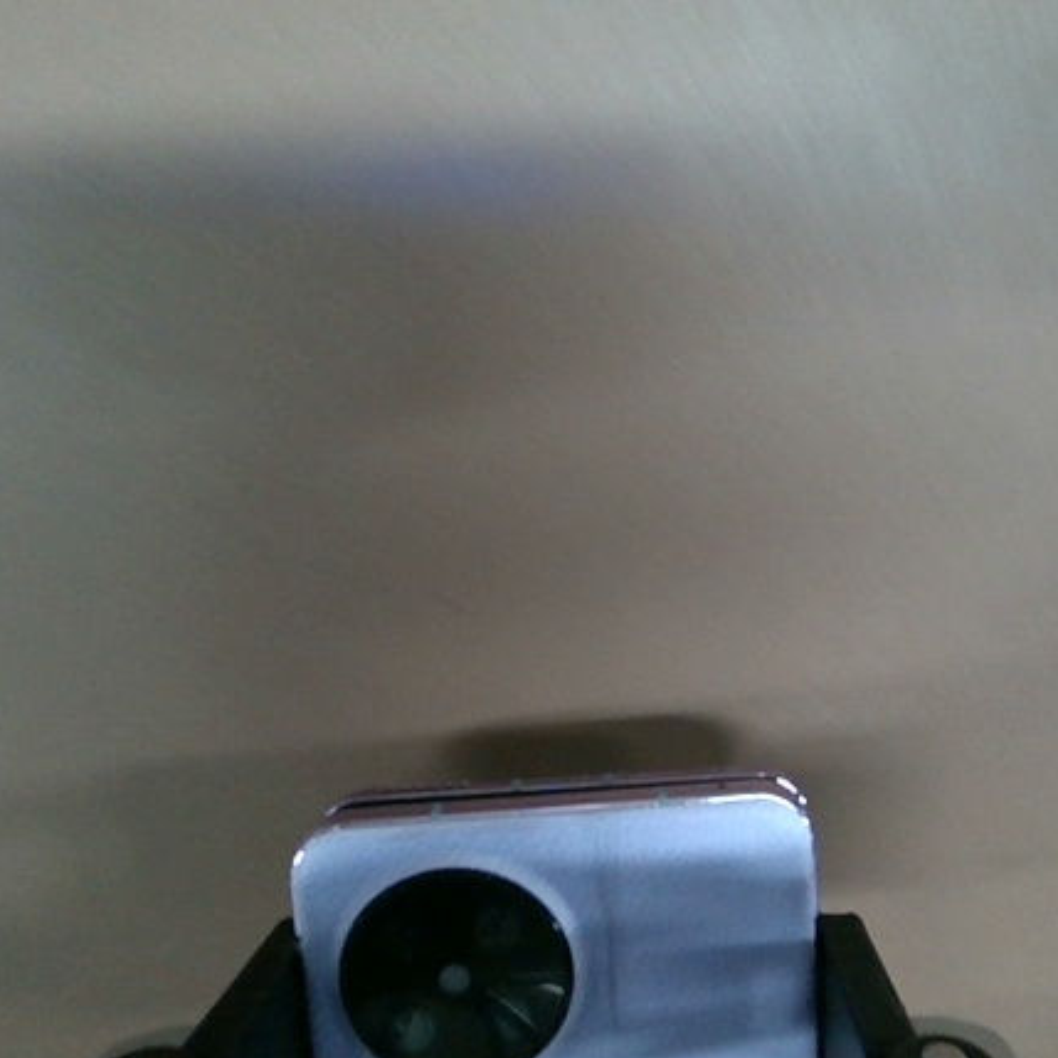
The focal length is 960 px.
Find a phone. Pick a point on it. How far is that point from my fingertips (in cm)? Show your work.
Where the fingertips would meet: pixel (572, 943), depth ≈ 16.4 cm
Phone: pixel (561, 972), depth ≈ 13.3 cm
Forward = object depth - fingertip depth = 13.3 - 16.4 = -3.1 cm
Right of the fingertips ≈ 0.1 cm
Down from the fingertips ≈ -0.7 cm
Distance = √(forward² + right² + down²) = √((-3.1)² + 0.1² + (-0.7)²) = 3.2 cm
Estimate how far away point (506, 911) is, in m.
0.132
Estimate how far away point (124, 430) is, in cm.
13.5
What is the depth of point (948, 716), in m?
0.165
